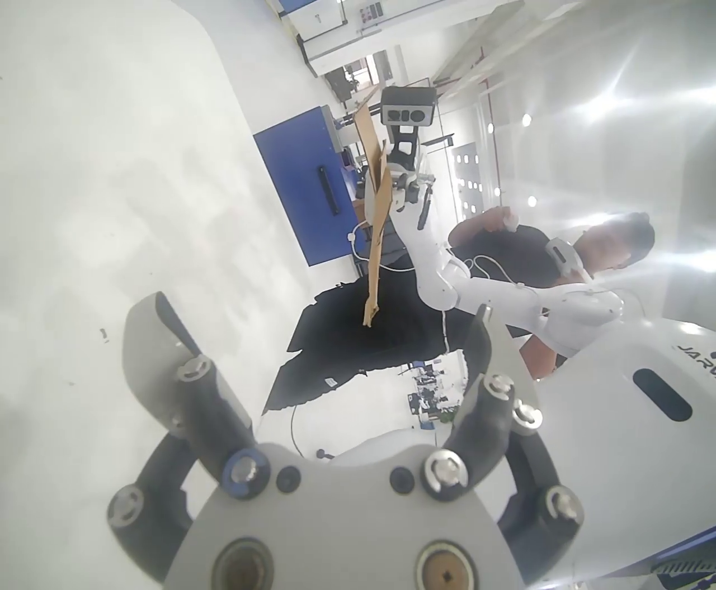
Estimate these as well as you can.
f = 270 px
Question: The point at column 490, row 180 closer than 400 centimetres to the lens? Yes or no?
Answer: No

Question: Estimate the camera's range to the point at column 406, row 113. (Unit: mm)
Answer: Approximately 324 millimetres

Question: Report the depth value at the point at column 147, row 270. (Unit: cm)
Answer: Approximately 25.6 centimetres

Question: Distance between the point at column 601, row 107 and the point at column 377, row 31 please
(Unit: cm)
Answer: Approximately 415.3 centimetres

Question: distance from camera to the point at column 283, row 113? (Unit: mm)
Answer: Approximately 3214 millimetres

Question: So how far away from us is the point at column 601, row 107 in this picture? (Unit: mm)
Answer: Approximately 4074 millimetres

